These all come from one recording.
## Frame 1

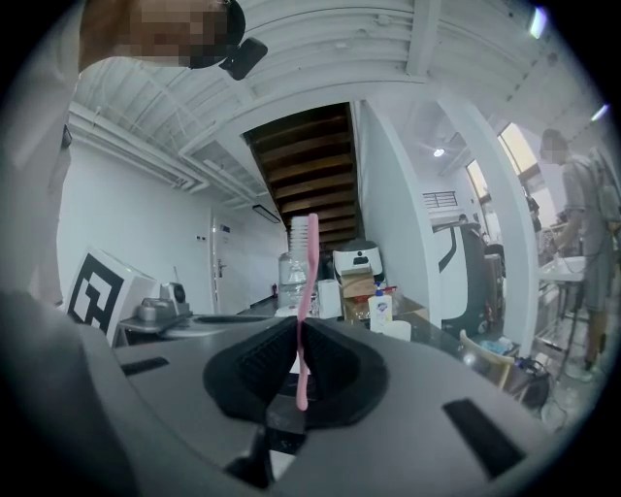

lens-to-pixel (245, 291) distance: 291 cm
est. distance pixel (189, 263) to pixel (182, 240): 36 cm
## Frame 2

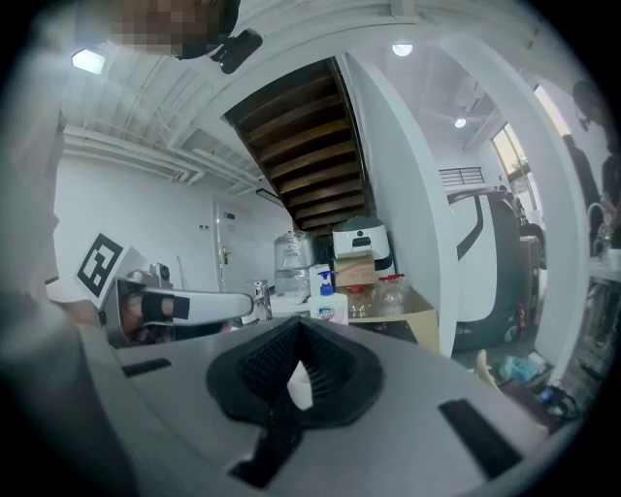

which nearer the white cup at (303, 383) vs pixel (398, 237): the white cup at (303, 383)
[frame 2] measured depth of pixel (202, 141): 149 cm
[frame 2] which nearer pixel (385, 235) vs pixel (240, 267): pixel (385, 235)
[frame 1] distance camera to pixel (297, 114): 132 cm
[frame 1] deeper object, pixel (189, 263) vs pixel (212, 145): pixel (189, 263)
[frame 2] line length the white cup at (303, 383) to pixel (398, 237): 123 cm
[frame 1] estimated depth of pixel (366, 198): 203 cm
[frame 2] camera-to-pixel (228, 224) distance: 260 cm
